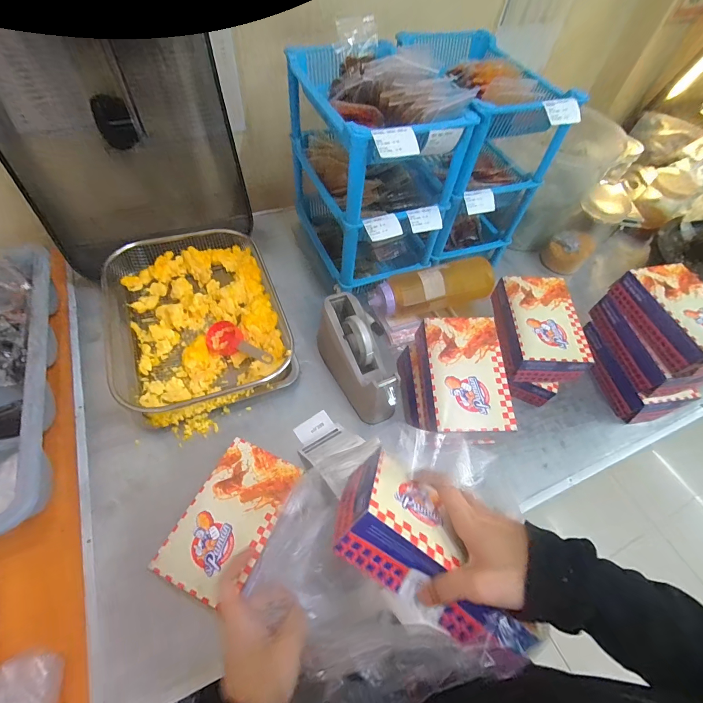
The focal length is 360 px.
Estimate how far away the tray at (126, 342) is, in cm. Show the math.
Endpoints: (102, 326), (289, 326)
True size ≈ 33.2 cm
Size in pixels = 289 - 102 = 187 px
Distance from the camera = focal length * true size / size in pixels = 360 * 33.2 / 187 = 63.9 cm
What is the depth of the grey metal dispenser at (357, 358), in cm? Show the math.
Endpoints: (327, 297), (388, 419)
True size ≈ 22.7 cm
Size in pixels = sqrt((388 - 327)^2 + (419 - 297)^2) = 136 px
Distance from the camera = focal length * true size / size in pixels = 360 * 22.7 / 136 = 60.1 cm
